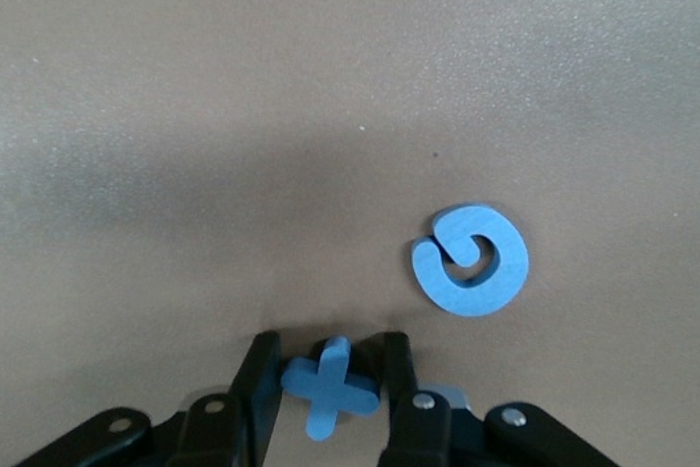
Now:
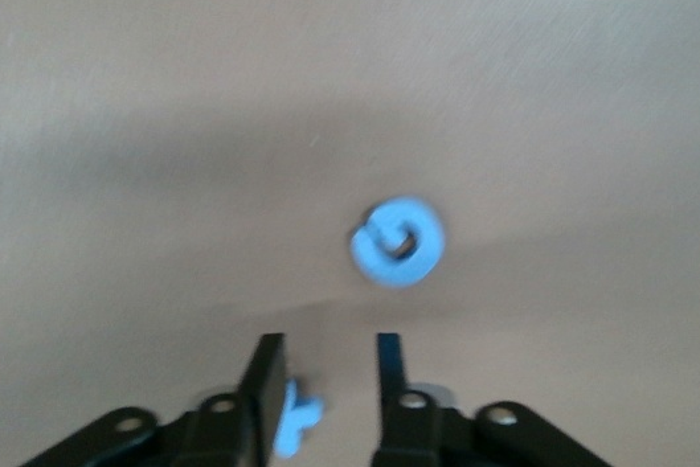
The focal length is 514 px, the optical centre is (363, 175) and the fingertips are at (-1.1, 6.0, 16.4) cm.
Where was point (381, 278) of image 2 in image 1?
[452, 303]
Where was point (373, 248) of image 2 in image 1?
[440, 265]
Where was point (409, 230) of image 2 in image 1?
[484, 244]
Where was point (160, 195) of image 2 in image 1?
[173, 204]
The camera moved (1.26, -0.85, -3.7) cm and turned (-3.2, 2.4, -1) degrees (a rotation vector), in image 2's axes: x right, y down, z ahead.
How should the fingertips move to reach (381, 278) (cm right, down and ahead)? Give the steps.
Same point in image 1: (452, 303)
Lens distortion: small
Without the rotation = (452, 303) rotated by (3.2, -2.4, 1) degrees = (427, 274)
Shift in x = 427 - 381 = 46 px
Pixels from centre = 427 - 363 = 64 px
Depth = (focal length * move right - pixels from centre * move ahead) / shift = (514 * 1.26 - 64 * (-3.7)) / 46 = (647.64 - (-236.8)) / 46 = 884.44 / 46 = 19.2 cm
Right of the camera = (x - centre x) * depth / focal length = (381 - 363) * 19.2 / 514 = 0.7 cm
Down from the camera = (y - centre y) * depth / focal length = (278 - 175) * 19.2 / 514 = 3.8 cm
From the fingertips = (right, down, depth) - fingertips = (0.7, 3.8, 19.2) - (-1.1, 6.0, 16.4) = (1.8, -2.2, 2.8) cm
Between the fingers? no
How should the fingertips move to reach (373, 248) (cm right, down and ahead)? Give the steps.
Same point in image 1: (440, 265)
Lens distortion: small
Without the rotation = (440, 265) rotated by (3.2, -2.4, 1) degrees = (416, 236)
Shift in x = 416 - 373 = 43 px
Pixels from centre = 416 - 363 = 53 px
Depth = (focal length * move right - pixels from centre * move ahead) / shift = (514 * 1.26 - 53 * (-3.7)) / 43 = (647.64 - (-196.1)) / 43 = 843.74 / 43 = 19.6 cm
Right of the camera = (x - centre x) * depth / focal length = (373 - 363) * 19.6 / 514 = 0.4 cm
Down from the camera = (y - centre y) * depth / focal length = (248 - 175) * 19.6 / 514 = 2.8 cm
From the fingertips = (right, down, depth) - fingertips = (0.4, 2.8, 19.6) - (-1.1, 6.0, 16.4) = (1.5, -3.2, 3.2) cm
Between the fingers? no
